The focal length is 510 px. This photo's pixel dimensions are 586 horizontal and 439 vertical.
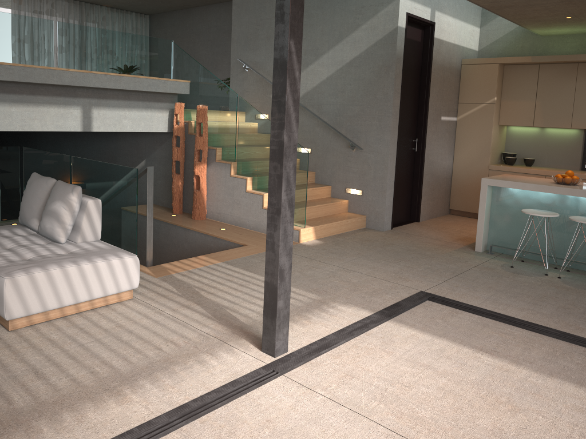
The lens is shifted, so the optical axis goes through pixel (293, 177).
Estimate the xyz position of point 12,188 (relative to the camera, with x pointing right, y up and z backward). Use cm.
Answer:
(-361, -15, -651)

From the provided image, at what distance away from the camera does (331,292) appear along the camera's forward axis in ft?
14.7

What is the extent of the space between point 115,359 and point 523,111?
6.97 metres

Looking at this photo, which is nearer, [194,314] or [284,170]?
[284,170]

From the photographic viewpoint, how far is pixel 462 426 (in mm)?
2625

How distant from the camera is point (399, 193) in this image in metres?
7.48

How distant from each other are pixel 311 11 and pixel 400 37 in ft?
5.17

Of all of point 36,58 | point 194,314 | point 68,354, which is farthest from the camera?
point 36,58

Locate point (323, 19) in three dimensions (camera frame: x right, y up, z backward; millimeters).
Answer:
(452, 2335, -7466)

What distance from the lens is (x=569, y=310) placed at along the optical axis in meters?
4.30

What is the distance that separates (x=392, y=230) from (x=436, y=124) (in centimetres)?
189

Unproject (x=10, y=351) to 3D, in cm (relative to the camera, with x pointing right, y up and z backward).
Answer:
(-176, -109, -315)

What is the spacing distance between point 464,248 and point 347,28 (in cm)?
342

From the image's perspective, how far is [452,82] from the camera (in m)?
8.04

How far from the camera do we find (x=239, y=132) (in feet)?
22.6

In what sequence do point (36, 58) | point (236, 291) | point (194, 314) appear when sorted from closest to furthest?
1. point (194, 314)
2. point (236, 291)
3. point (36, 58)

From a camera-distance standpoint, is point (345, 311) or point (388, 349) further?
point (345, 311)

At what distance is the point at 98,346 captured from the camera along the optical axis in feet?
10.7

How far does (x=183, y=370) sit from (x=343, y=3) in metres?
5.72

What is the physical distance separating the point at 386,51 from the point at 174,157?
336 centimetres

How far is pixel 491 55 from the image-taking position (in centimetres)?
849

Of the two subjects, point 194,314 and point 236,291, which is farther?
point 236,291

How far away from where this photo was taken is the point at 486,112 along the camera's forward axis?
26.2 feet
